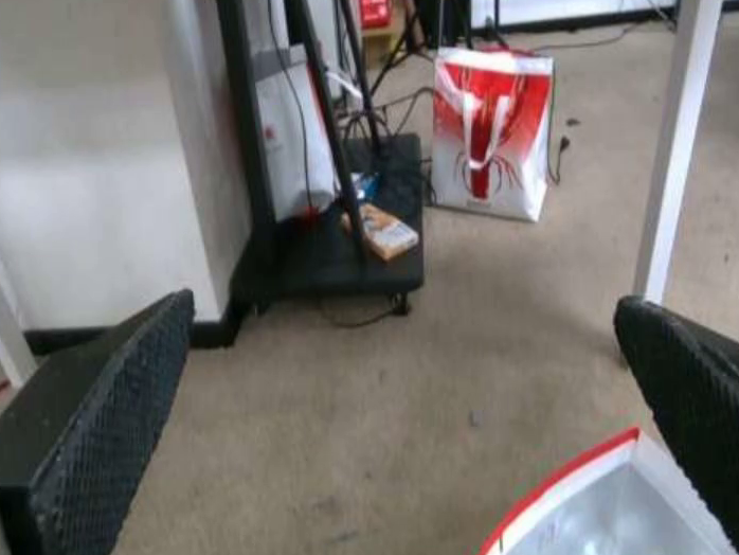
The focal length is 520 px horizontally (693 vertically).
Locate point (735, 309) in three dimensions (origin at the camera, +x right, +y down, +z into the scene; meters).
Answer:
(0.694, 0.046, 0.984)

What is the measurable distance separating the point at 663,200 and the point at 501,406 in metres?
0.342

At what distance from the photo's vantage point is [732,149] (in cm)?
148.2

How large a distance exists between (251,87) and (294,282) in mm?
298

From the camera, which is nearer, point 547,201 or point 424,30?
point 547,201

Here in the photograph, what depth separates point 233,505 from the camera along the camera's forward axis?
2.528ft

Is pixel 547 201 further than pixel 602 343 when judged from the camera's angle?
Yes

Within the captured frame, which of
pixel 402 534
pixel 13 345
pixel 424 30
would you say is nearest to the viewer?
pixel 402 534

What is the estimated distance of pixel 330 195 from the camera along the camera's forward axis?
3.799 feet

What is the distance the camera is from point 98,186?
923 millimetres

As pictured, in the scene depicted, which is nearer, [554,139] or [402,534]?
[402,534]

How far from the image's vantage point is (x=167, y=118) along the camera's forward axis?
866mm

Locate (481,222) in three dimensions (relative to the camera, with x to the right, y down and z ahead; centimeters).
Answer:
(28.0, -10.1, 130.9)

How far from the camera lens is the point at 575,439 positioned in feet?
2.627

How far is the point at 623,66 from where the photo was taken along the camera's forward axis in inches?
85.16

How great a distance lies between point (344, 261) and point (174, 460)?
0.448m

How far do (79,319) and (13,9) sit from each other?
0.457 metres

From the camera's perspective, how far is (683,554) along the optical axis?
1.347 feet

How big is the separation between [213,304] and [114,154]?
0.274 meters

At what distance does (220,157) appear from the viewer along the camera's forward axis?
1033mm

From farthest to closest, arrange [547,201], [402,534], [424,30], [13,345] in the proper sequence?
[424,30], [547,201], [13,345], [402,534]

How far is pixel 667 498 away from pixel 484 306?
2.197ft

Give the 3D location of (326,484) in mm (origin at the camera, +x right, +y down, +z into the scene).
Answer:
(-67, 239, 785)
